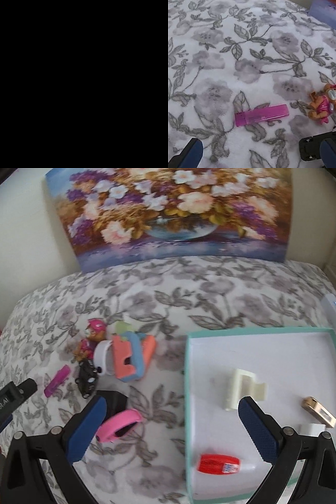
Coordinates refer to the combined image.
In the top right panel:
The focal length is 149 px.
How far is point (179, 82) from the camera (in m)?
0.234
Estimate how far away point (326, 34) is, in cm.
33.4
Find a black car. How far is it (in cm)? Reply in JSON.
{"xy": [311, 147], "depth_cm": 18.8}
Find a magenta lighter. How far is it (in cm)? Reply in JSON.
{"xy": [261, 115], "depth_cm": 21.5}
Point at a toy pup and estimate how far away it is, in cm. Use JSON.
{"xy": [327, 103], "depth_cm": 22.0}
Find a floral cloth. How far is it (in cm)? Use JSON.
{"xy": [188, 68], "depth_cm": 24.9}
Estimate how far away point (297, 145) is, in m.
0.208
